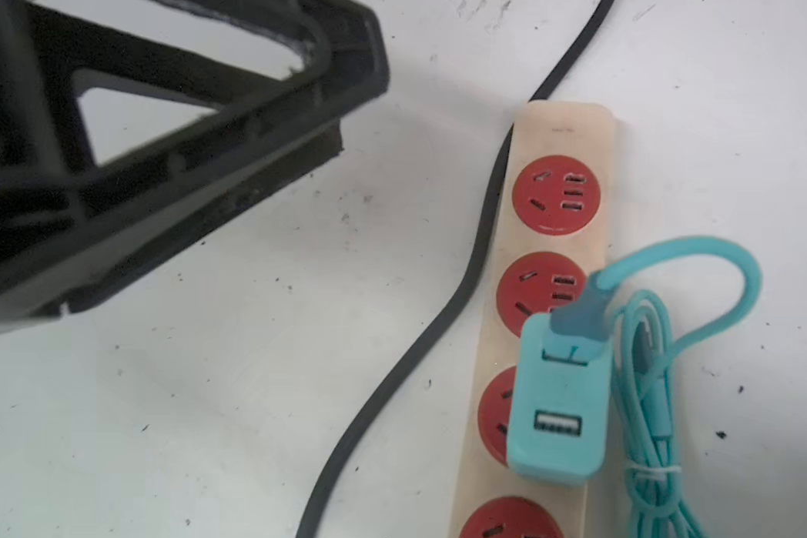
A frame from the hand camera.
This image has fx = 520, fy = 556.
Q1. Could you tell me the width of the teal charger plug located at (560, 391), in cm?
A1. I'd say 2.6 cm.

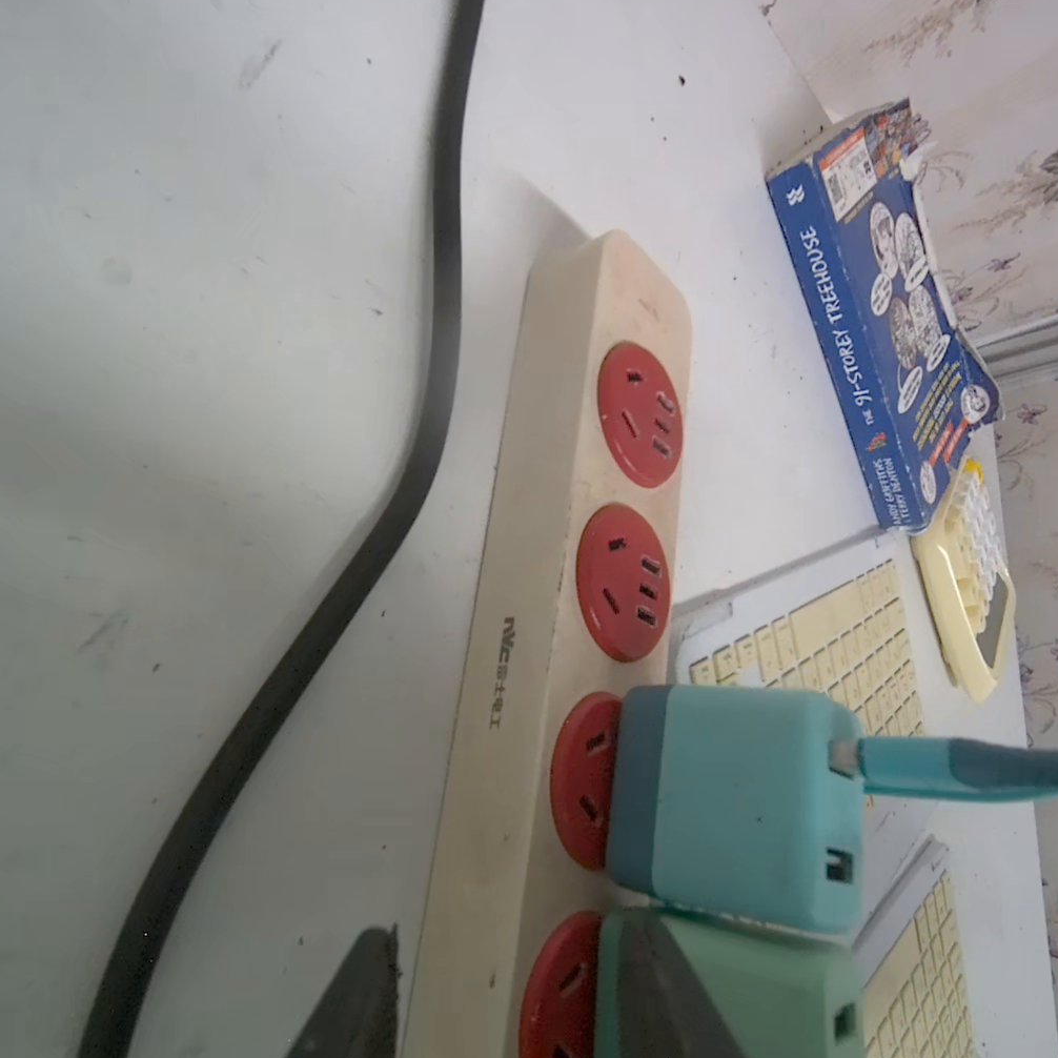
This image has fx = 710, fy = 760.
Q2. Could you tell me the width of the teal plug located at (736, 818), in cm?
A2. I'd say 5.0 cm.

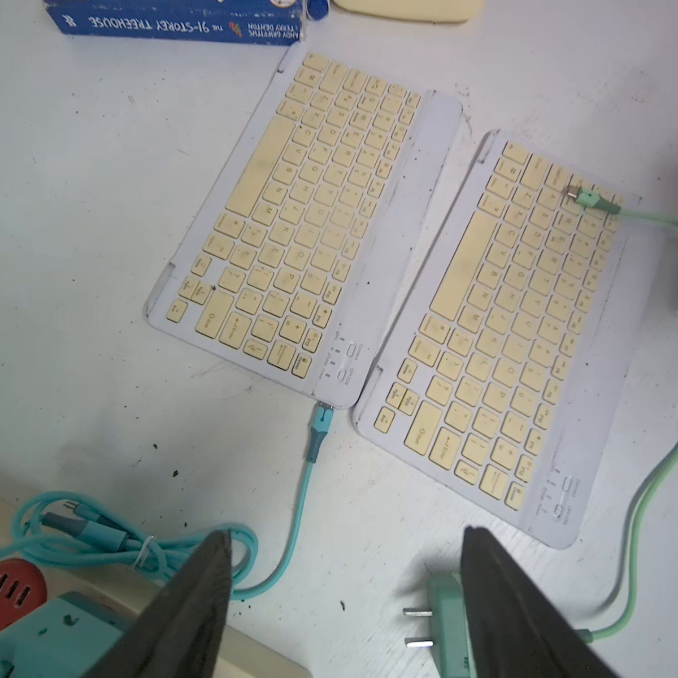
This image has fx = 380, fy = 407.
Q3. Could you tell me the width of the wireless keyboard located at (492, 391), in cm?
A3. I'd say 14.9 cm.

